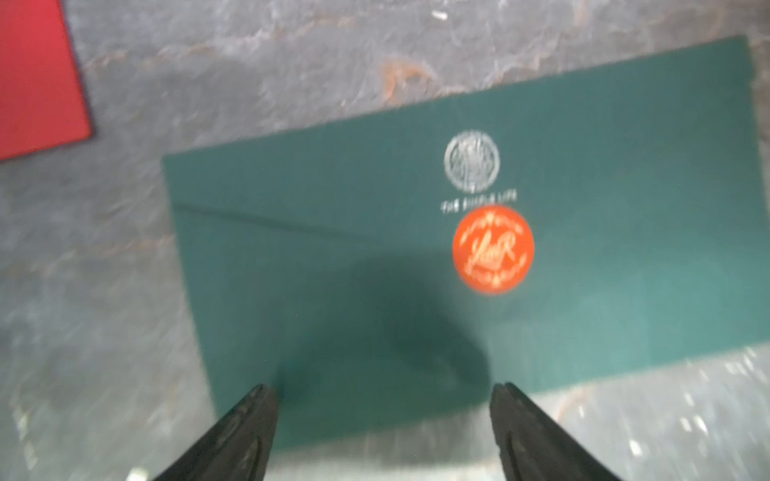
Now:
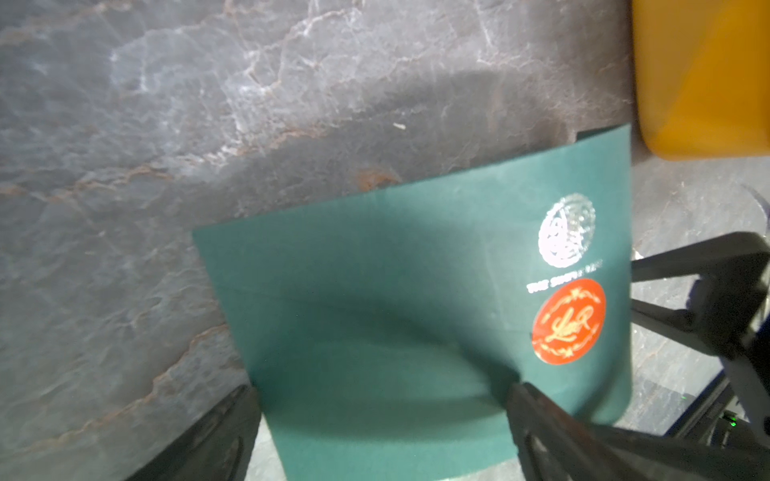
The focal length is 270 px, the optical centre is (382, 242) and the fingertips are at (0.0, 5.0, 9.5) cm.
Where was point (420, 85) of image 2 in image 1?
out of view
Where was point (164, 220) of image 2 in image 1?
[206, 89]
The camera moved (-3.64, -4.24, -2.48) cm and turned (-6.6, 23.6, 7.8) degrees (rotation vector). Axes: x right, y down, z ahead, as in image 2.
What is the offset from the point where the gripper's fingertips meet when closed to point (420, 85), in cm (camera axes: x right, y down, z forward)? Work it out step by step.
Match in image 1: out of view, so can't triangulate
Depth by eye: about 11.3 cm
Right of the camera: about 1.6 cm
Down from the camera: about -6.2 cm
Offset = (right, down, depth) - fingertips = (1.6, -6.2, 11.3) - (0.0, 5.0, 9.5) = (1.6, -11.2, 1.8) cm
Is that point where the fingertips would close? no
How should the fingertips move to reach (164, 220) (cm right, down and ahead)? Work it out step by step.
Match in image 1: (206, 89)
Lens distortion: small
Corrected for the turn = (206, 89) rotated by (6.6, -23.6, -7.8) degrees = (-114, -11)
Disparity in x = -114 - 164 = -278 px
Pixels from centre = -114 - 382 = -496 px
Depth = (focal length * move right - pixels from centre * move ahead) / disparity = (270 * (-3.64) - (-496) * (-2.48)) / (-278) = (-982.8 - 1230.08) / (-278) = -2212.88 / (-278) = 8.0 cm
Right of the camera = (x - centre x) * depth / focal length = (164 - 382) * 8.0 / 270 = -6.5 cm
Down from the camera = (y - centre y) * depth / focal length = (220 - 242) * 8.0 / 270 = -0.7 cm
Offset = (right, down, depth) - fingertips = (-6.5, -0.7, 8.0) - (0.0, 5.0, 9.5) = (-6.5, -5.7, -1.5) cm
Is that point where the fingertips would close? no
